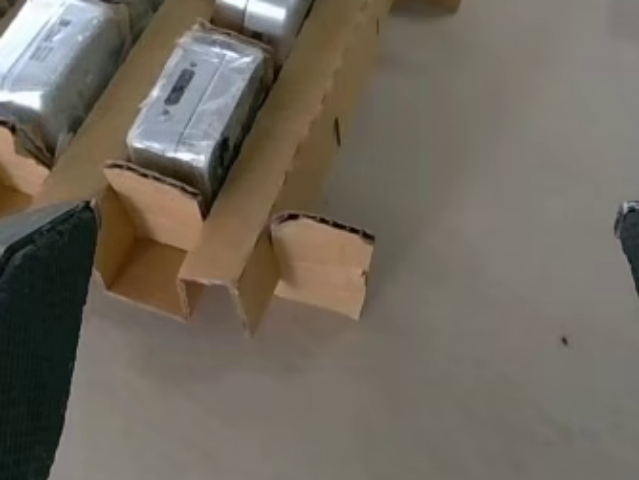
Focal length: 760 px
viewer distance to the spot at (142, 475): 18 cm.
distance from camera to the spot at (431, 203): 23 cm.
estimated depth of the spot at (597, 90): 26 cm.
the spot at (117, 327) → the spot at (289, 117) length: 7 cm.
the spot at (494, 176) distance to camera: 24 cm.
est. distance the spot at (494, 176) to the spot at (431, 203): 2 cm.
